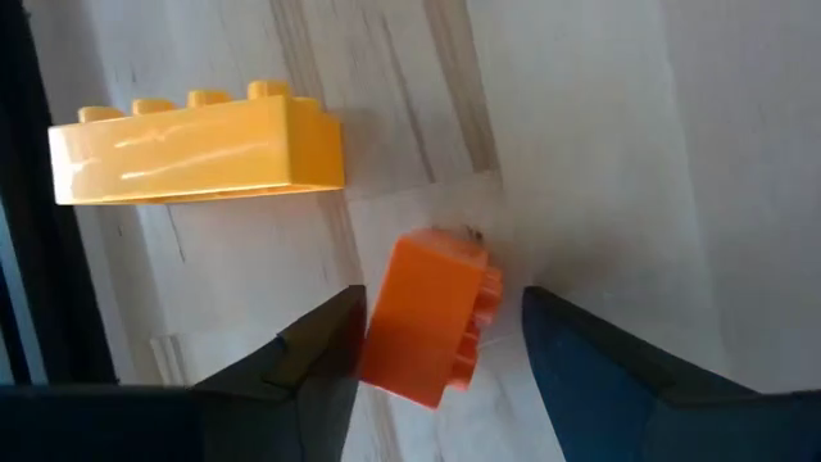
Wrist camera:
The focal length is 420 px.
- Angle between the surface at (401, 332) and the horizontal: 13 deg
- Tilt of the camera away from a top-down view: 13 deg
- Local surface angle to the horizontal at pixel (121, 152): 2 deg
